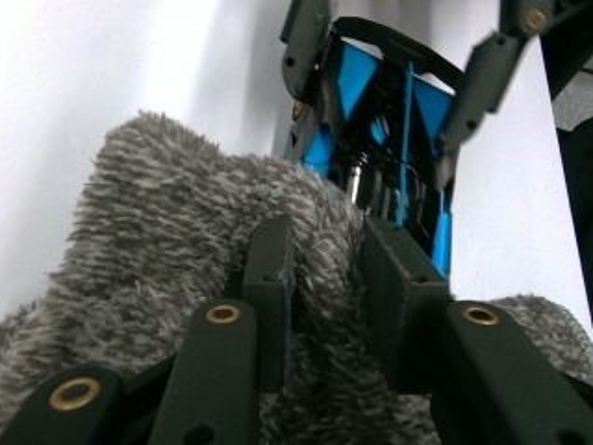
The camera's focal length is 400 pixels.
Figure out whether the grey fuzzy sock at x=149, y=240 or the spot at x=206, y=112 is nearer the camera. grey fuzzy sock at x=149, y=240
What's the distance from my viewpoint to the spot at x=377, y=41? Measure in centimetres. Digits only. 15.3
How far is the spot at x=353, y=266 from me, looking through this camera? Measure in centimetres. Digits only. 9.6
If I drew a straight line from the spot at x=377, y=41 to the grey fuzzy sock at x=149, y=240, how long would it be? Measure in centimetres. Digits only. 11.3
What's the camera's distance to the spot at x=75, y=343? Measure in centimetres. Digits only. 9.1
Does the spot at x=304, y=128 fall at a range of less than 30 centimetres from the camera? Yes.
